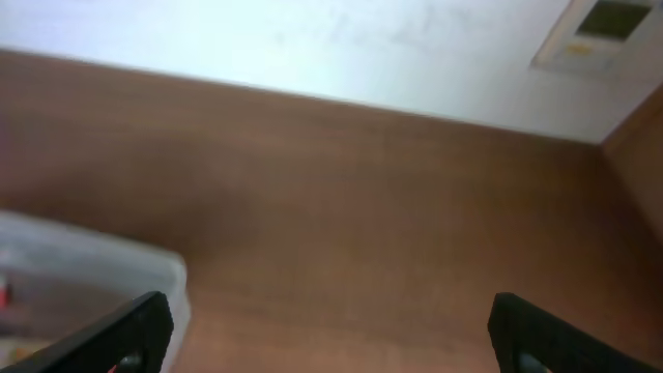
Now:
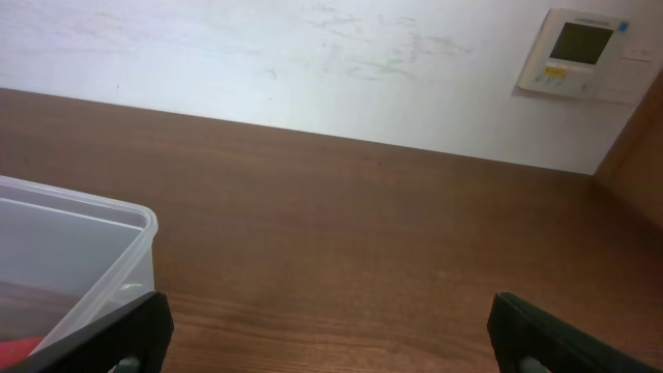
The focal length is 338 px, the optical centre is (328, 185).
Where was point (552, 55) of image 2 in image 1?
[579, 31]
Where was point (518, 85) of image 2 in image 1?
[536, 59]
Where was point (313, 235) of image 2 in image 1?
[314, 229]
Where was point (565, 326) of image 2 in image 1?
on the gripper
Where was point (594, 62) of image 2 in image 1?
[623, 40]
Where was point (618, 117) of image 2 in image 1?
[639, 92]
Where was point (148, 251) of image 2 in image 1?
[181, 291]
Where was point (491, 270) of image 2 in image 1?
[465, 264]
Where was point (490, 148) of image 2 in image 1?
[498, 117]
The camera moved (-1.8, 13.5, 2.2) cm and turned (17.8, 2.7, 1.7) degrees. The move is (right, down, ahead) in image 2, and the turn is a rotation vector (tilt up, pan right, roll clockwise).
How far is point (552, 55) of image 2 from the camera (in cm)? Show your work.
Same point in image 1: (579, 31)
Lens distortion: small
With the camera's turn undone = (579, 31) rotated by (-17.8, -2.7, -1.7) degrees = (533, 142)
Disparity in y = 142 - 55 = 87 px
Pixels from centre = 142 - 185 = -43 px
Depth = (focal length · move down - pixels from centre · move ahead) / disparity = (338 · 13.5 - (-43) · 2.2) / 87 = (4563 - (-94.6)) / 87 = 4657.6 / 87 = 53.5 cm
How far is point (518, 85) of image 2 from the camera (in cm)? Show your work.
Same point in image 1: (536, 59)
Lens distortion: small
With the camera's turn undone = (536, 59) rotated by (-17.8, -2.7, -1.7) degrees = (500, 166)
Disparity in y = 166 - 85 = 81 px
Pixels from centre = 166 - 185 = -19 px
Depth = (focal length · move down - pixels from centre · move ahead) / disparity = (338 · 13.5 - (-19) · 2.2) / 81 = (4563 - (-41.8)) / 81 = 4604.8 / 81 = 56.8 cm
